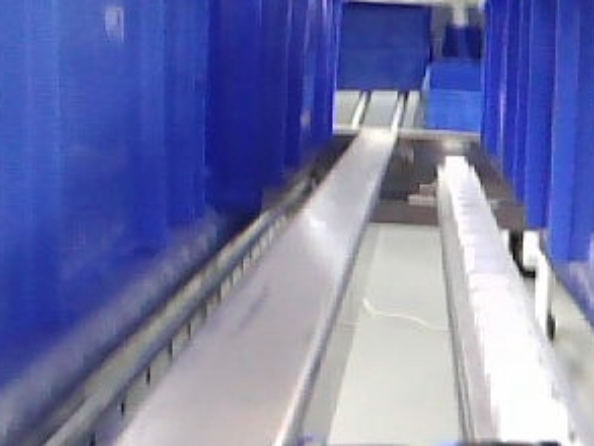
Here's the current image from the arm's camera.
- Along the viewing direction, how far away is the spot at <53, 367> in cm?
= 33.9
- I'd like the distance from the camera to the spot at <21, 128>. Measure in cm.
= 31.6
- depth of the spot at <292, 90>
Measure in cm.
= 74.3
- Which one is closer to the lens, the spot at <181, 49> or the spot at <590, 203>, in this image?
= spot at <590, 203>
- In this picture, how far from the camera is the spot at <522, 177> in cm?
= 67.1
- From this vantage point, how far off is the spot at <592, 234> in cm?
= 41.2
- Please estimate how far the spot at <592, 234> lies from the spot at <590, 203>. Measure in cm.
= 1.3
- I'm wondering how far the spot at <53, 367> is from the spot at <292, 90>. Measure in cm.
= 43.6
